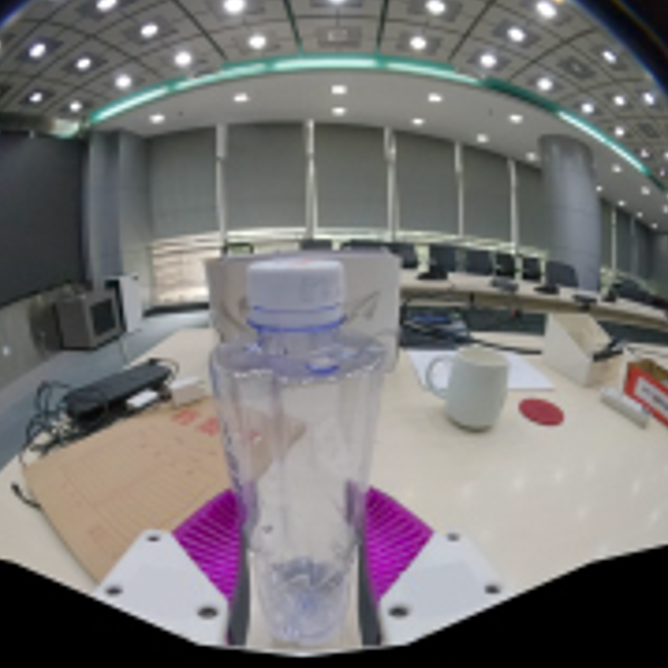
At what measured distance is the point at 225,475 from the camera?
0.324 meters

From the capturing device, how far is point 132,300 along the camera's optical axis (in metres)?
3.682

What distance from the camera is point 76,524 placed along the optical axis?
0.657 feet

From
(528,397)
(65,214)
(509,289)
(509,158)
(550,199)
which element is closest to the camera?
(528,397)

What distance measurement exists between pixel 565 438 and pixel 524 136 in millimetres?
5666

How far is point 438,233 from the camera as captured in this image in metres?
5.544

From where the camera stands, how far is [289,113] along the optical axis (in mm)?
4139

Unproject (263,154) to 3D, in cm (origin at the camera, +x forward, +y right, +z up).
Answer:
(465.1, -107.8, 295.1)

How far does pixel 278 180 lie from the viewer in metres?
4.826

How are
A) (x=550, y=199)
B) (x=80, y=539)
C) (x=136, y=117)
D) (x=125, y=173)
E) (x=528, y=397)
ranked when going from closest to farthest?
(x=80, y=539), (x=528, y=397), (x=136, y=117), (x=125, y=173), (x=550, y=199)

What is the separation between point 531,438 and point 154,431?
0.543 m

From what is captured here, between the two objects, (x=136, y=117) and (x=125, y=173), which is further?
(x=125, y=173)

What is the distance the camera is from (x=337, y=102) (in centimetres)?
375.9

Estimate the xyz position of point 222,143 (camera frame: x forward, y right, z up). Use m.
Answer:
(4.445, -1.734, 3.173)

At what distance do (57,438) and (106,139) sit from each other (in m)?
4.897

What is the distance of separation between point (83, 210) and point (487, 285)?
4627 millimetres

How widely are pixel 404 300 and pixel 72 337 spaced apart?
3.724 meters

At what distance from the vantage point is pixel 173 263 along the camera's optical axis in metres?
4.834

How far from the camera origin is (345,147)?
485.3cm

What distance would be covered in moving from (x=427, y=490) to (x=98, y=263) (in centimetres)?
468.7

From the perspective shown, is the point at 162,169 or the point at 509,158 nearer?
the point at 162,169

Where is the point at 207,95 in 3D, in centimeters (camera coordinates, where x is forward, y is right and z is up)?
(303.4, -149.0, 309.6)
